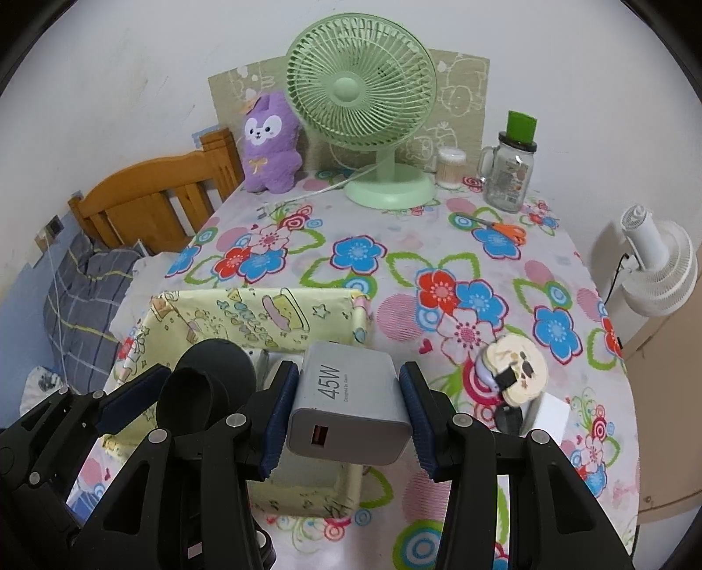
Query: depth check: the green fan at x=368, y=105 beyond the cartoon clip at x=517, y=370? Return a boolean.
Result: True
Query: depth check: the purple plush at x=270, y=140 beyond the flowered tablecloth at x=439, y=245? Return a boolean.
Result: True
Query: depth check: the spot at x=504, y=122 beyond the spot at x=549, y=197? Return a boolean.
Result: False
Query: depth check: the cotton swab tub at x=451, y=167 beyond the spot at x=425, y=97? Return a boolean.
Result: True
